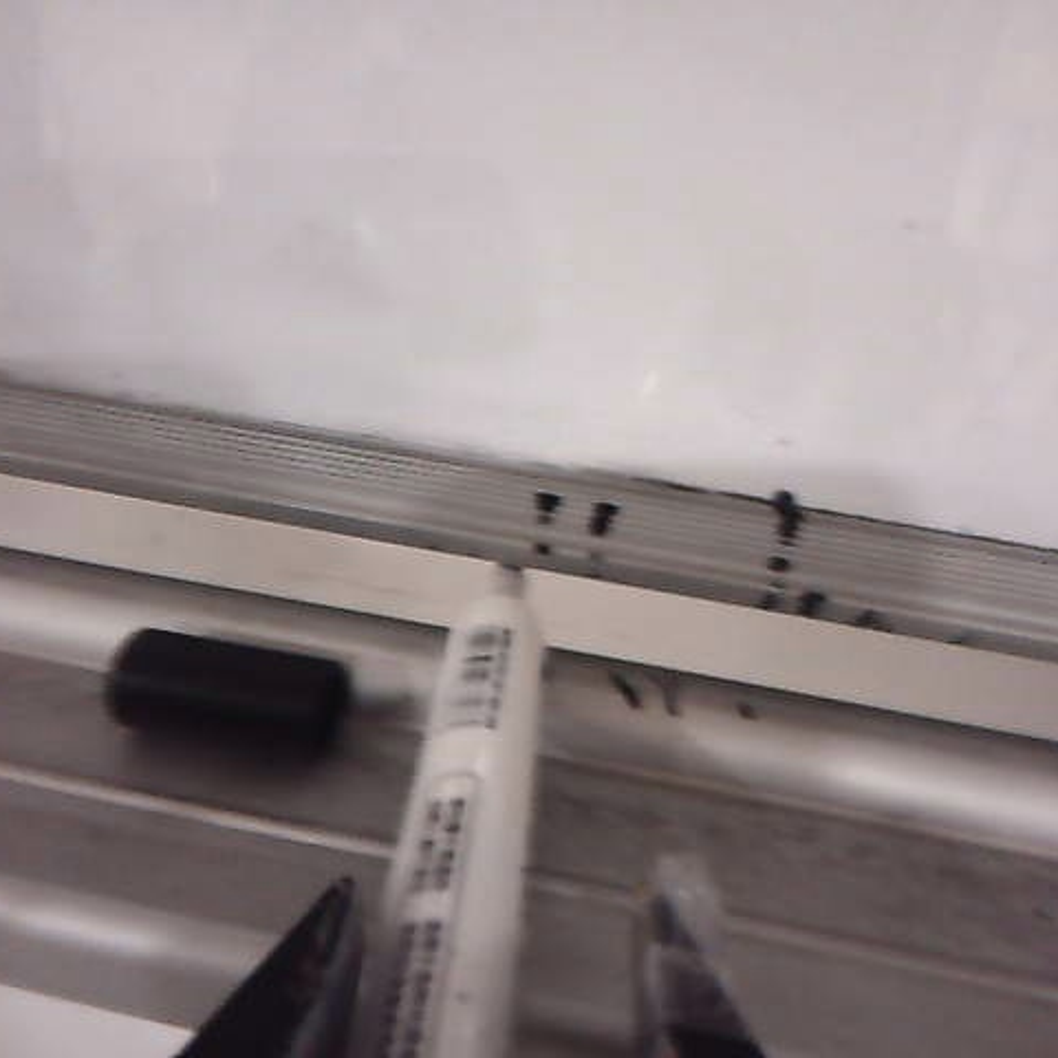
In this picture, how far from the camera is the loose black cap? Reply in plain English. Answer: In camera coordinates, the loose black cap has a depth of 6 in.
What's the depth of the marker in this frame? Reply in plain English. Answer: In this image, the depth of the marker is roughly 4 in.
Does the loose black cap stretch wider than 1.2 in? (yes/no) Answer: No.
